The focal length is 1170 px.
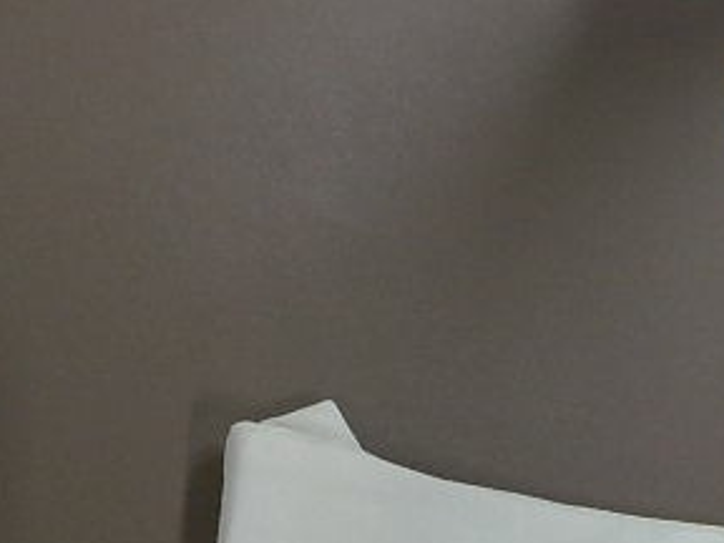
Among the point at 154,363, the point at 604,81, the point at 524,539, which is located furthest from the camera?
the point at 604,81

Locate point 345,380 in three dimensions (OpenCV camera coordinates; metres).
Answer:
(-0.004, 0.028, 0.302)

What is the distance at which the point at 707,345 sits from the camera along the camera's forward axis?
0.358m

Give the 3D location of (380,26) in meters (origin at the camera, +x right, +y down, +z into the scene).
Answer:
(0.006, -0.075, 0.355)

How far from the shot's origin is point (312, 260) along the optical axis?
0.312 m

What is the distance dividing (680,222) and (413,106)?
0.094 meters

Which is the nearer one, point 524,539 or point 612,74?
point 524,539

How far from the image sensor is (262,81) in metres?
0.328

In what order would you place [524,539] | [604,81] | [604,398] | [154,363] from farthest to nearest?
[604,81] > [604,398] > [524,539] > [154,363]

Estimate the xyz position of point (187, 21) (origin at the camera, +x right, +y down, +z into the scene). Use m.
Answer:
(-0.049, -0.071, 0.325)

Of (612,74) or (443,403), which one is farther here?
(612,74)

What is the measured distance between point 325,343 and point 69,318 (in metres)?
0.067

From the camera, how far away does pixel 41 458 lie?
261 mm

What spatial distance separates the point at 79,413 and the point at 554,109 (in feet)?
0.599

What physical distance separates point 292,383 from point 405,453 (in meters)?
0.034

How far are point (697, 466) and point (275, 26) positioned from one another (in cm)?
17.3

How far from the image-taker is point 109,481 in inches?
10.46

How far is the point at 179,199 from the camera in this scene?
0.302 metres

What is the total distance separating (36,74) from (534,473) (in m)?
0.167

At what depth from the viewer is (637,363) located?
344 millimetres

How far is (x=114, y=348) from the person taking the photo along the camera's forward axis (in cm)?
27.9

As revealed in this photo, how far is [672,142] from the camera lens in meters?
0.387

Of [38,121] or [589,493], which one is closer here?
[38,121]
